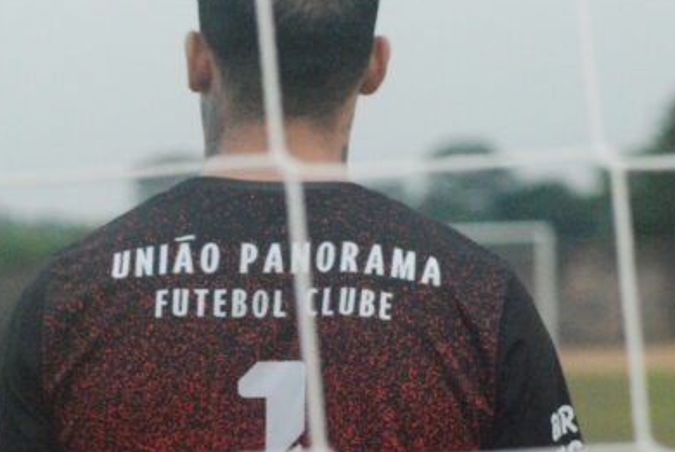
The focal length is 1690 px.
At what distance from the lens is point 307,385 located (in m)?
1.70

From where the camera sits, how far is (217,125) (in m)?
1.78

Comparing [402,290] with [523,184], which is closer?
[402,290]

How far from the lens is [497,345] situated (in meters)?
1.72

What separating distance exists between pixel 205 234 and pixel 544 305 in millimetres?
27107

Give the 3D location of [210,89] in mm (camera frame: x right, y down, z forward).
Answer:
(-134, -144, 1790)

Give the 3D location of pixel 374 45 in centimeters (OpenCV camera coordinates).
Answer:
(4, -19, 177)

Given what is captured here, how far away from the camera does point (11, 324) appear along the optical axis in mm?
1732

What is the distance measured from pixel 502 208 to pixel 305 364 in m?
35.0

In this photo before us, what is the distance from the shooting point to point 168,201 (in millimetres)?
1738

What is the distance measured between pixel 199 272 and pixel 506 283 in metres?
0.31

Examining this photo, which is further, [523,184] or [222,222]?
[523,184]

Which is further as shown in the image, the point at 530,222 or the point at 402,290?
the point at 530,222

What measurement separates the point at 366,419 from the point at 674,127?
54.8 m

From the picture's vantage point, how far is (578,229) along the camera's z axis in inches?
1592

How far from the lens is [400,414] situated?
170 cm

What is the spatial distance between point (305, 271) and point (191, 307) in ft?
0.40

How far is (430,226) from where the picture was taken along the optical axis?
5.78ft

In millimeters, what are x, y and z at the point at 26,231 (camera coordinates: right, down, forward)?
(-6061, 102, 32995)

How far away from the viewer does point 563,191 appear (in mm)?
38134

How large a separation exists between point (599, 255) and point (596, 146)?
33992 millimetres
